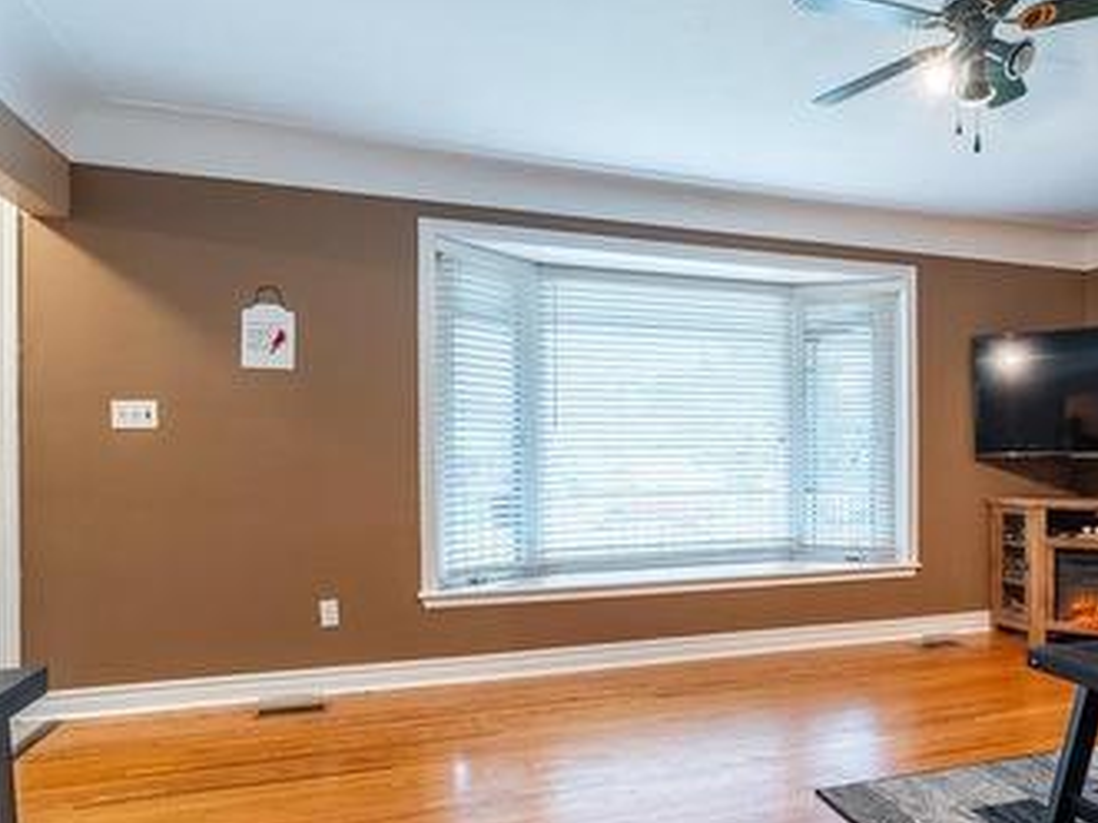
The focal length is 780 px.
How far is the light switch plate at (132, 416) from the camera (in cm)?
325.2
